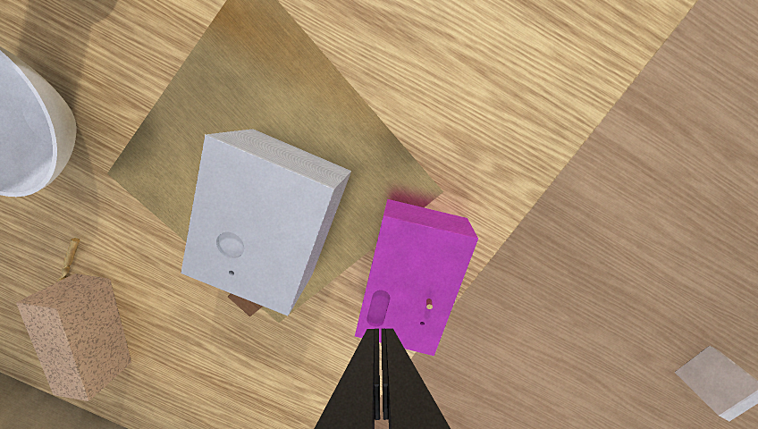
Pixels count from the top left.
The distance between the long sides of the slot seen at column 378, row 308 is 1.8cm.
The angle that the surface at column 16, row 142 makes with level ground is 45 degrees.
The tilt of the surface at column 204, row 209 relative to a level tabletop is 0 degrees.
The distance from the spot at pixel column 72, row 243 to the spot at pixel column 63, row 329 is 10.1cm.
